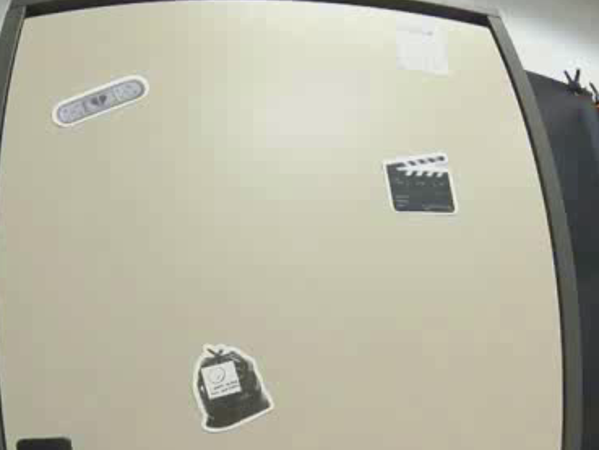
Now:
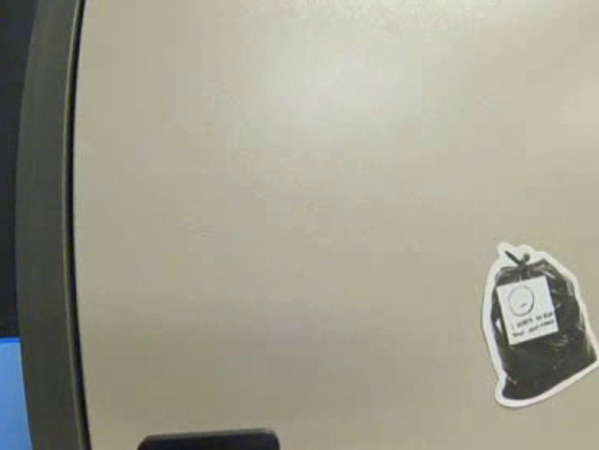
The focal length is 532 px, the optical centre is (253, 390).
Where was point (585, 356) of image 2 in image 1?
[261, 404]
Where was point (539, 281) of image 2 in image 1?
[229, 364]
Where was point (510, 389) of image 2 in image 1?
[210, 422]
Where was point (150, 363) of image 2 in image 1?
[27, 410]
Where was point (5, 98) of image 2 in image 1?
out of view
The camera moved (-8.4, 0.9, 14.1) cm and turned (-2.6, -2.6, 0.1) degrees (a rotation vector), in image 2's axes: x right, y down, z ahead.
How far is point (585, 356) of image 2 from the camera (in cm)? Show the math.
In image 1: (261, 404)
Lens distortion: too large to triangulate
Depth by eye ≈ 14.7 cm
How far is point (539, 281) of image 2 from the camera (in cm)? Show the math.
In image 1: (229, 364)
Lens distortion: too large to triangulate
Depth by eye ≈ 14.3 cm
